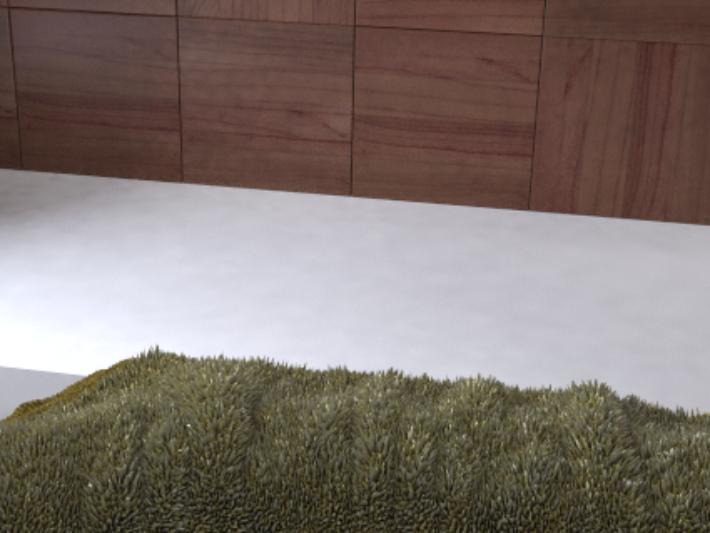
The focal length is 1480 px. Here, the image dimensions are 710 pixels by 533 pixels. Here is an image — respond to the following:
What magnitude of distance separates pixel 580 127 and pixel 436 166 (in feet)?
0.84

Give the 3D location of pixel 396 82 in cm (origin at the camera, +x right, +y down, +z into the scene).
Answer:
(7, -32, 258)

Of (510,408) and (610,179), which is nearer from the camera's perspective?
(510,408)

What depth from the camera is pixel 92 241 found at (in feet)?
8.19

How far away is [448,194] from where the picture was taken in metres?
2.65

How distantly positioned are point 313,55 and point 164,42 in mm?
269

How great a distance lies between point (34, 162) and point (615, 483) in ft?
6.51

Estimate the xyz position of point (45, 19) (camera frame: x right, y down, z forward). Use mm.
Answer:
(-555, -445, 2635)

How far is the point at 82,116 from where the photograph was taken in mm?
2706

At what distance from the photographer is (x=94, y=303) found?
7.52 feet

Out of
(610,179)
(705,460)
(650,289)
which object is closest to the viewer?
(705,460)

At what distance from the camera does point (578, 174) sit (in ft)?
8.52

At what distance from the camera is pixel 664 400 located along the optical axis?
2071 mm

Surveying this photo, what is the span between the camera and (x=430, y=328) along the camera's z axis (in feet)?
7.35

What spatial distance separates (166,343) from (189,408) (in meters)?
1.17

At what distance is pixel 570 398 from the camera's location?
1076 mm

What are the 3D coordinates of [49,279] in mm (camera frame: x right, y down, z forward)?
(-493, 21, 2361)

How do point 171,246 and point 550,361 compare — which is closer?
point 550,361

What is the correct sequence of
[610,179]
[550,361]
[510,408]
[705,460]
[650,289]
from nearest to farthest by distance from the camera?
[705,460] → [510,408] → [550,361] → [650,289] → [610,179]

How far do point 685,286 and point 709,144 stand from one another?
0.95 feet

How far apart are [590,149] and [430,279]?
40 cm

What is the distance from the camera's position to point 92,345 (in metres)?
2.17

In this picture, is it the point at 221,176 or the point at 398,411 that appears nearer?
the point at 398,411
